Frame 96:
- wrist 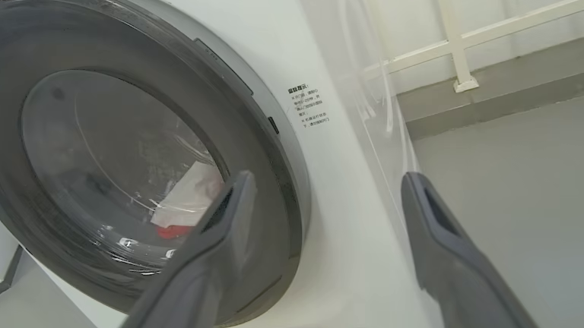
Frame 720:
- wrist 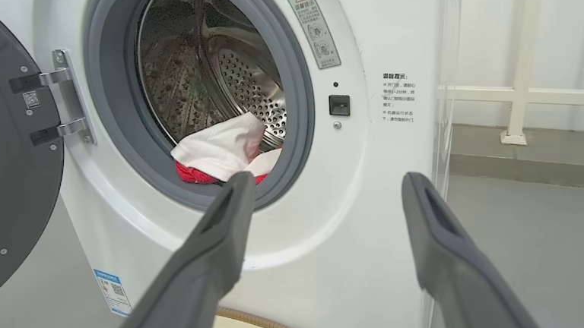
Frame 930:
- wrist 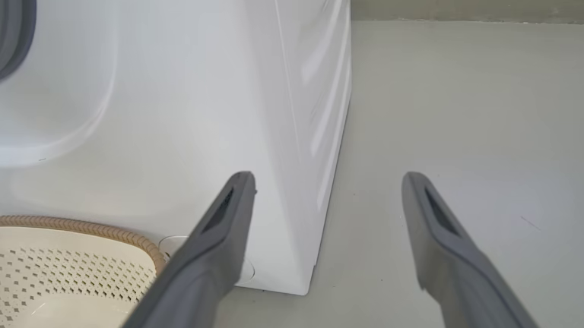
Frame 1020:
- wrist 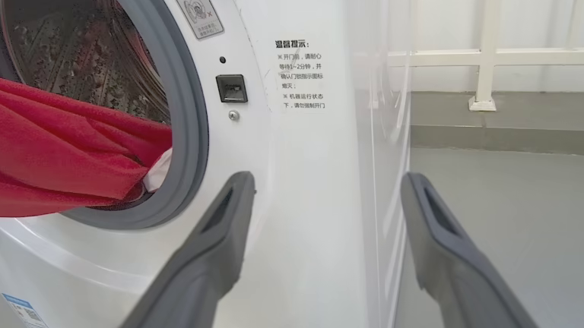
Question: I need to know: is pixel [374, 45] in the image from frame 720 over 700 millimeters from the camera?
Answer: No

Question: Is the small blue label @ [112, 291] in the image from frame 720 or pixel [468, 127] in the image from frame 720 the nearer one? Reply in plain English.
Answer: That's the small blue label @ [112, 291] in the image from frame 720.

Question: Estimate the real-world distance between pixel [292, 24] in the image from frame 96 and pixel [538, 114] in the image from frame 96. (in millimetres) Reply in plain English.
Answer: Somewhere around 1028 millimeters.

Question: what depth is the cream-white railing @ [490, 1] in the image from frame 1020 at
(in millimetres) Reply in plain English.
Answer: 966 millimeters, roughly.

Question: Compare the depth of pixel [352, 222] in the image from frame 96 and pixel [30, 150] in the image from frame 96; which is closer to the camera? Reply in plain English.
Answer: Pixel [352, 222] in the image from frame 96 is closest.

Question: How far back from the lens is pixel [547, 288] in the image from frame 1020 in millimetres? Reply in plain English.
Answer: Its depth is about 621 millimeters.

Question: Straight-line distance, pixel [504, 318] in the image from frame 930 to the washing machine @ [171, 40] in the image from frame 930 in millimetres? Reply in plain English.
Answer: Estimated: 217 millimeters.

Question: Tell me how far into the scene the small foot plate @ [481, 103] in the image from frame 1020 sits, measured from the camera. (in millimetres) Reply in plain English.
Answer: It's 1100 millimeters away.

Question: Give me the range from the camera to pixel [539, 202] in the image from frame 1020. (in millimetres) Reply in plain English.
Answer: It's roughly 819 millimeters from the lens.

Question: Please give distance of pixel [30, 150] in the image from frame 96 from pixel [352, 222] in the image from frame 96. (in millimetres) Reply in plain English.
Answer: Straight line: 445 millimeters.

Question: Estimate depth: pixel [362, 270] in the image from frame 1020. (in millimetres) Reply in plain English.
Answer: The camera is 313 millimeters from pixel [362, 270] in the image from frame 1020.

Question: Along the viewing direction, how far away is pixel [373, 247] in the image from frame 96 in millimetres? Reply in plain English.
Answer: It's about 461 millimeters away.

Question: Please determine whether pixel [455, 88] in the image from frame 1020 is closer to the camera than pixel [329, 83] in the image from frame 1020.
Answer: No

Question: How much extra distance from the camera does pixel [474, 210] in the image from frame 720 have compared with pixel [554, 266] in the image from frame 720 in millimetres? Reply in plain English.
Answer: It's 229 millimeters farther away.

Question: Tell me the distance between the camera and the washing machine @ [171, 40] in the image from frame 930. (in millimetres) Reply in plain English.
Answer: The washing machine @ [171, 40] in the image from frame 930 sits about 223 millimeters away.

